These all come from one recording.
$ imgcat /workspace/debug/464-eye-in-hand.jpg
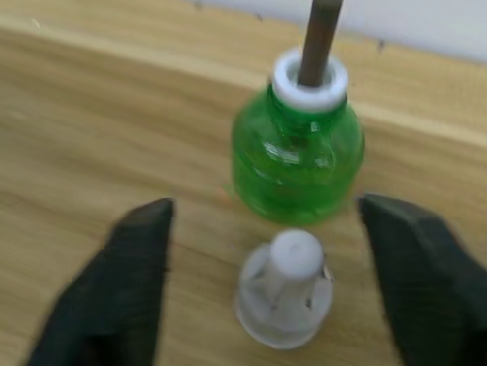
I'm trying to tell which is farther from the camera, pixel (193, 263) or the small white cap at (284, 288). pixel (193, 263)
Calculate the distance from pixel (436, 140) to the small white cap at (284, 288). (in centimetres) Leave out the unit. 10.5
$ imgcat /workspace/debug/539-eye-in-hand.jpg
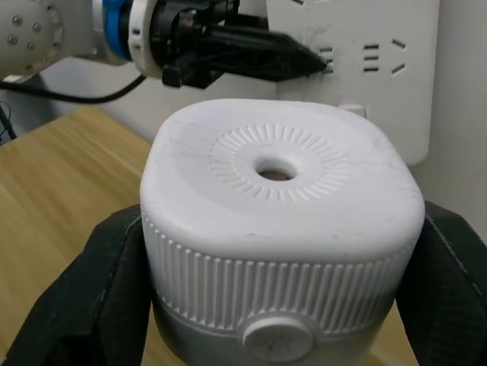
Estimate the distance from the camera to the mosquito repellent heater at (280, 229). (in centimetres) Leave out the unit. 6.6
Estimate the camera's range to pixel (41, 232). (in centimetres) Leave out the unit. 46.2
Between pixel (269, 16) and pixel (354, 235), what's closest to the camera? pixel (354, 235)
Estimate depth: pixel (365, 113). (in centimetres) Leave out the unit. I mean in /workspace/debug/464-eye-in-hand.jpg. 17.0
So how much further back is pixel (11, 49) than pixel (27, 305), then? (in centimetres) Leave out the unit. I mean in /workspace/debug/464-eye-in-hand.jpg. 6.6
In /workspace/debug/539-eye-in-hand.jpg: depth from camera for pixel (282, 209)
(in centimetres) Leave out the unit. 7.1
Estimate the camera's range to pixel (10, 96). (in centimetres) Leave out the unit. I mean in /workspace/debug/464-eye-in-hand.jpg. 16.8
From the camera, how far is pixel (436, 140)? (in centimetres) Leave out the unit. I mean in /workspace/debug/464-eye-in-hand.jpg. 16.4
